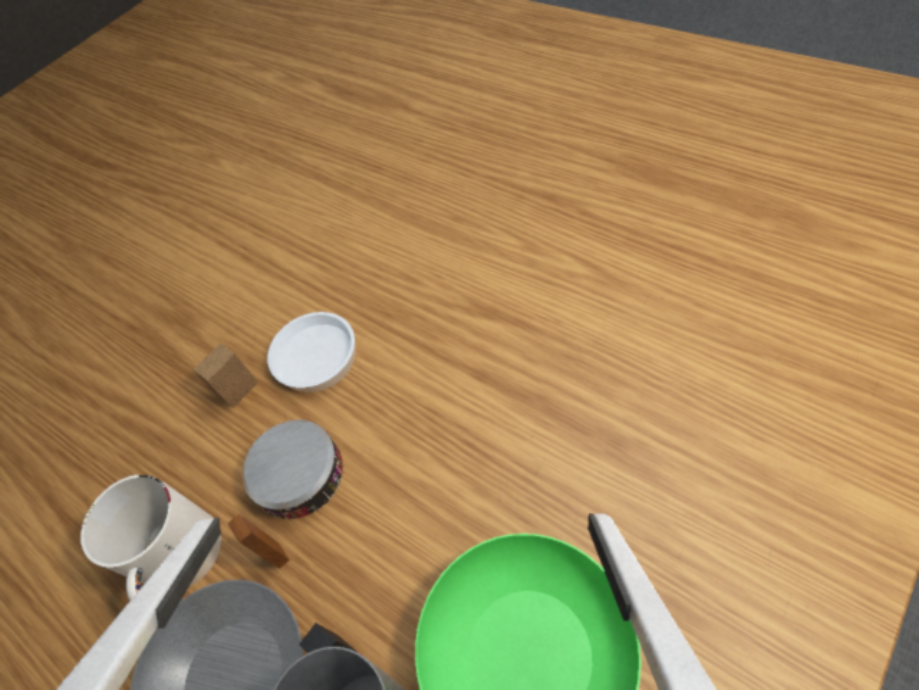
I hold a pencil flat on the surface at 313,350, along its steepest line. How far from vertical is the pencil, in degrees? 90
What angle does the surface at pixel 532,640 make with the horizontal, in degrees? 0
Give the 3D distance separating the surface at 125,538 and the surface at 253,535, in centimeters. 14
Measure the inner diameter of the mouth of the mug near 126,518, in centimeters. 7
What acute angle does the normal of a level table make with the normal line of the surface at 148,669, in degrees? 52
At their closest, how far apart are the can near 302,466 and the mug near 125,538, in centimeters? 4
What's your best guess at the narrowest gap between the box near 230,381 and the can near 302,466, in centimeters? 7
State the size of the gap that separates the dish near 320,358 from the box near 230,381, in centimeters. 2
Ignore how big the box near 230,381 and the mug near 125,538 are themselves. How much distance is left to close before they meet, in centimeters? 11
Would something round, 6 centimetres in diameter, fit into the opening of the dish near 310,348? Yes
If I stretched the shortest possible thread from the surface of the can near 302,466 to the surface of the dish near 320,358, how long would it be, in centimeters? 4
